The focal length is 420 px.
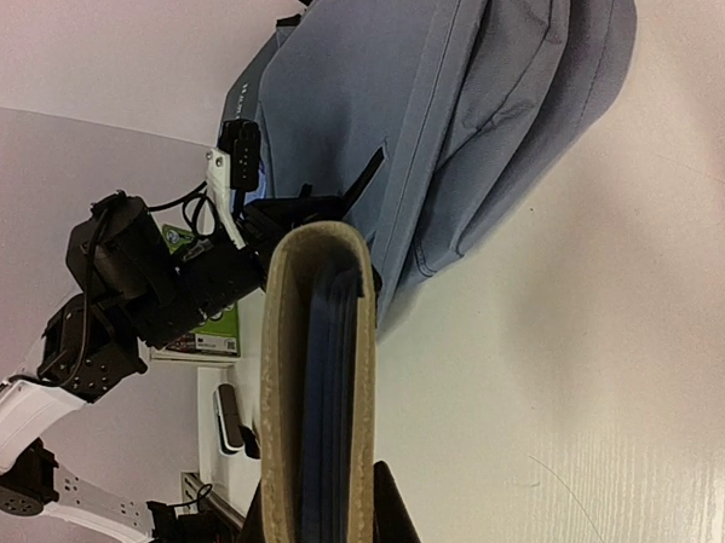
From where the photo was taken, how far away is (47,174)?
68.7 cm

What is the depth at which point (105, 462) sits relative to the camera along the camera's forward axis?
2.137 ft

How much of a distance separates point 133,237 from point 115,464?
2.176ft

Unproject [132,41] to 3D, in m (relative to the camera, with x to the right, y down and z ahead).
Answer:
(-0.387, -0.392, 0.559)

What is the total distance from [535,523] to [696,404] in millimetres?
115

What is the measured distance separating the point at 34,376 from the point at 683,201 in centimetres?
46.2

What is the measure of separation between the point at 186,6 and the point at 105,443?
0.80 m

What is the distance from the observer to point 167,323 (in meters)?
0.30

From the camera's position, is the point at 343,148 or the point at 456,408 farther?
the point at 343,148

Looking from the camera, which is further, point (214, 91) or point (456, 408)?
point (214, 91)

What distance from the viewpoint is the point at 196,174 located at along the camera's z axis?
2.943 ft

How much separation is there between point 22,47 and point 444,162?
770mm

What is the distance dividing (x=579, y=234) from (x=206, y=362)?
525mm

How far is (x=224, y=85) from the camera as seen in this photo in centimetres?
71.6

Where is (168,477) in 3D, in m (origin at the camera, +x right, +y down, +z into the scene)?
(-0.394, 0.425, 0.723)

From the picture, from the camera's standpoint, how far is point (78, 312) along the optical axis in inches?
10.90

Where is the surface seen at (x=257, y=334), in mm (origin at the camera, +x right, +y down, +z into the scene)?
(-143, 86, 551)

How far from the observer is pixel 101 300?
266mm

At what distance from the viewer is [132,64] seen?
0.61 m

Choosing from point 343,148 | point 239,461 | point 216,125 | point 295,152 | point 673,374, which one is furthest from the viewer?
point 216,125

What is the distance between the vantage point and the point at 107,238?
24.5 centimetres

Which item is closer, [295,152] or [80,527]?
[295,152]

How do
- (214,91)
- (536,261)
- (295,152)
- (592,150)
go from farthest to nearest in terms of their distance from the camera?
(214,91)
(295,152)
(536,261)
(592,150)
